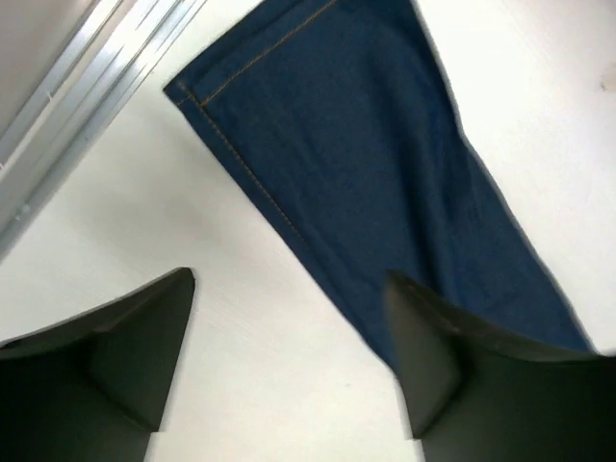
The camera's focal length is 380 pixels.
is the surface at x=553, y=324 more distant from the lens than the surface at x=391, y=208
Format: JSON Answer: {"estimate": true}
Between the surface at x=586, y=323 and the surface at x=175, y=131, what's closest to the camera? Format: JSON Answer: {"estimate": "surface at x=175, y=131"}
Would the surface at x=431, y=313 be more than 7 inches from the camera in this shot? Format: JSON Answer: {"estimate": false}
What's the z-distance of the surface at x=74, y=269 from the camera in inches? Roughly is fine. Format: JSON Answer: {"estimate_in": 12}
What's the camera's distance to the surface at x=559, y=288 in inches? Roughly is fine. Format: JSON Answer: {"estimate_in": 14}
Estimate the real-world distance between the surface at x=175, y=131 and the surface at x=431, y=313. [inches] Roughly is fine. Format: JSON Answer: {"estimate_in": 9}
